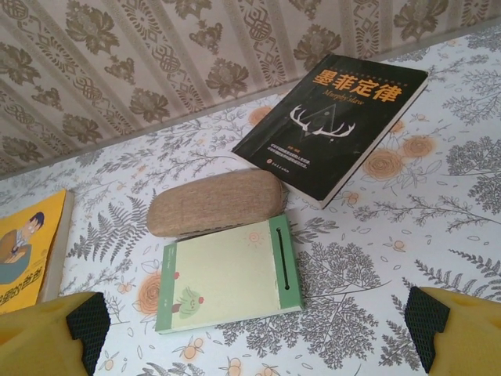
Input: Seen from the camera, would moving leftward make the gripper's sideways miss of the black book worse?
Output: yes
Input: From the camera's view, which side of the gripper is the black book on, right or left?
Output: right
